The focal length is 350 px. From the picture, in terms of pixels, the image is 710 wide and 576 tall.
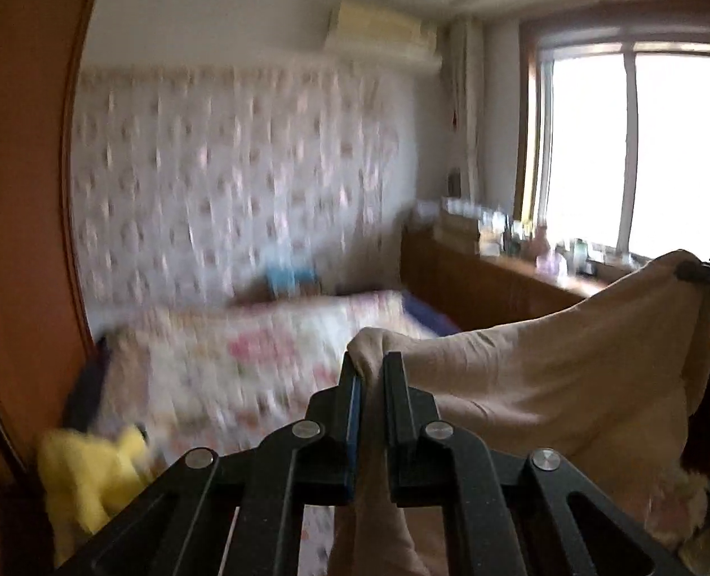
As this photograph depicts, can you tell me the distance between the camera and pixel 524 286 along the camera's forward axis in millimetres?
1628

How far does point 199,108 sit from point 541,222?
2095 mm

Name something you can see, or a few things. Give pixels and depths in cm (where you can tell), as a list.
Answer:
- floral cover (247, 356): 121.5 cm
- cluttered wooden desk (500, 266): 176.0 cm
- window (630, 147)
- yellow plush toy (94, 474)
- beige garment (568, 367)

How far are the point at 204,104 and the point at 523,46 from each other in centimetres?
206.4

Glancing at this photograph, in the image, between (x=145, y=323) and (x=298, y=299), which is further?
(x=298, y=299)

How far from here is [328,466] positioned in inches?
2.80

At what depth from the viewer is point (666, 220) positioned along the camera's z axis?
124.1 centimetres

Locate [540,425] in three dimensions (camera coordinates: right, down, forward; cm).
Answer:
(8.8, 6.7, 14.1)

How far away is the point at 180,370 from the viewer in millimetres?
1057

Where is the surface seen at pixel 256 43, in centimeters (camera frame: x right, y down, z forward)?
(-62.9, -148.5, 167.9)

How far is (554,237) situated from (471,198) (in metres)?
0.72

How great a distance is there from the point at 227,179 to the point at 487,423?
81.75 inches

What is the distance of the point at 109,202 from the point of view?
1.62 m

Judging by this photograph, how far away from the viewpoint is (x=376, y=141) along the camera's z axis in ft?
7.28

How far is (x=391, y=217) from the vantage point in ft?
8.08

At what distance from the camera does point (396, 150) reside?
90.93 inches

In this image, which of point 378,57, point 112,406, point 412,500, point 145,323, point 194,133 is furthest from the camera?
point 378,57

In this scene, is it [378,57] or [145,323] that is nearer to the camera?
[145,323]
